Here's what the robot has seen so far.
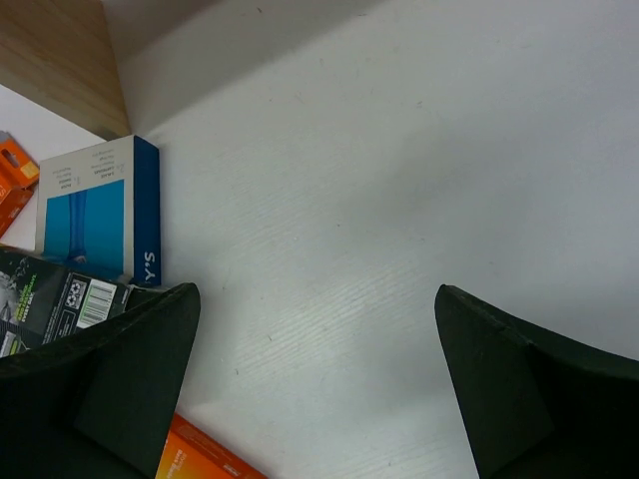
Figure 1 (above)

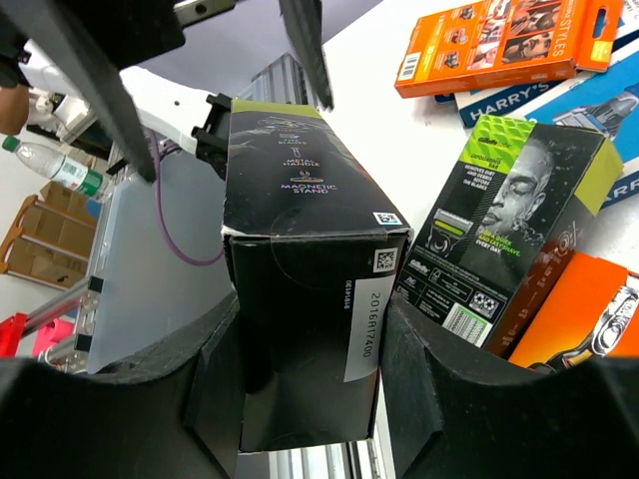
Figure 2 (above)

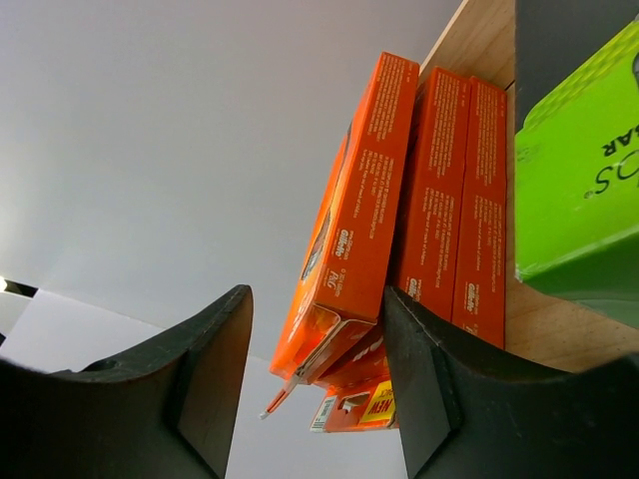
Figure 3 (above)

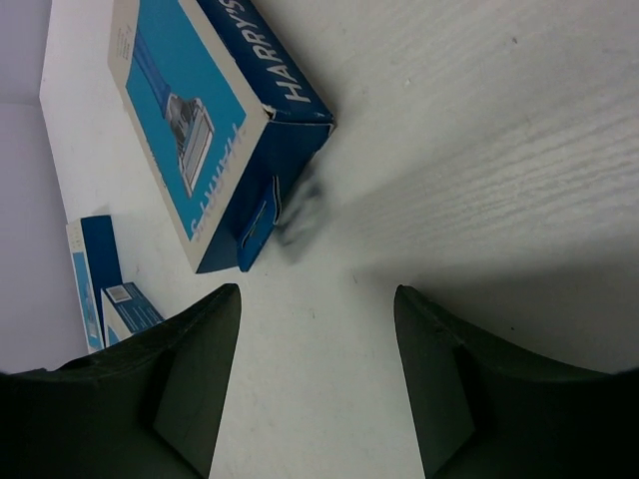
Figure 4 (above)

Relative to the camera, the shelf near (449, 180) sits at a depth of 13.1cm.
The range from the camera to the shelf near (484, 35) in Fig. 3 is 22.4cm.
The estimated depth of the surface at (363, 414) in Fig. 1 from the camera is 27.9cm.
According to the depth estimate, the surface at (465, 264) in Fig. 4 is 13.2cm from the camera.
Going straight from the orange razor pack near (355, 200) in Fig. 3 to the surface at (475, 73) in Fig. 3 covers 14.3cm.
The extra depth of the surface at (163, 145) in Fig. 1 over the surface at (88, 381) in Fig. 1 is 29.9cm.
